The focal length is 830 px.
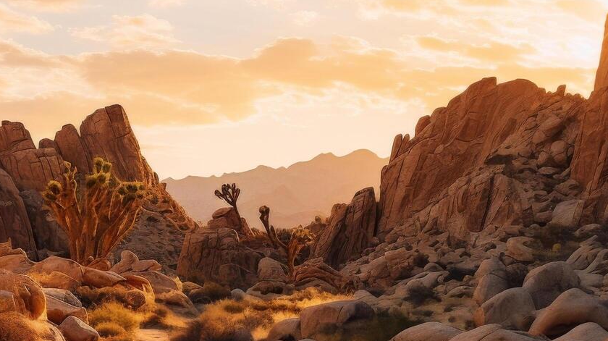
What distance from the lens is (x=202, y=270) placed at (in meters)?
52.0

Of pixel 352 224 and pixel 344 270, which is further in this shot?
pixel 352 224

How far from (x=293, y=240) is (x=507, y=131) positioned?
59.6 feet

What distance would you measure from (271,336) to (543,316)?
427 inches

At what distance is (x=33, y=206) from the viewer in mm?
65367

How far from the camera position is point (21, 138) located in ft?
234

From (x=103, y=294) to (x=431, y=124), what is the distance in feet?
125

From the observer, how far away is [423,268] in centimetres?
4116

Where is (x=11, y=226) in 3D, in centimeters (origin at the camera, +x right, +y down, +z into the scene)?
(-2235, 422, 6150)

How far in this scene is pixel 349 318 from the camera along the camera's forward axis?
76.5ft

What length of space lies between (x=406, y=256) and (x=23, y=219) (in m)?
33.5

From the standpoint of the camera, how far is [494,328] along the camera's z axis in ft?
39.5

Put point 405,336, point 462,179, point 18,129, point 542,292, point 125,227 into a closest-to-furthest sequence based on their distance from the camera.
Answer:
point 405,336, point 542,292, point 125,227, point 462,179, point 18,129

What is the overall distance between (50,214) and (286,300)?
3653 centimetres

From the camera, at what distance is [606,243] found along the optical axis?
1349 inches

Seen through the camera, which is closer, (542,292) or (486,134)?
(542,292)

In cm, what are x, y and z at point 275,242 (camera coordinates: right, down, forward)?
(-185, 458, 5297)

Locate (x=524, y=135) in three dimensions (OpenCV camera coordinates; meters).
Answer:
(13.36, -2.05, 53.03)

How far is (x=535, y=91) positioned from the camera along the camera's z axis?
59790 mm

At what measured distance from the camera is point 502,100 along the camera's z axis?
60.6 m

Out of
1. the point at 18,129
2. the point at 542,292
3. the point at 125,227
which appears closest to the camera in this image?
the point at 542,292

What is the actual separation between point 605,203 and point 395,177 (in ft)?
73.4

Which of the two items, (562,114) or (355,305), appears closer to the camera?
(355,305)
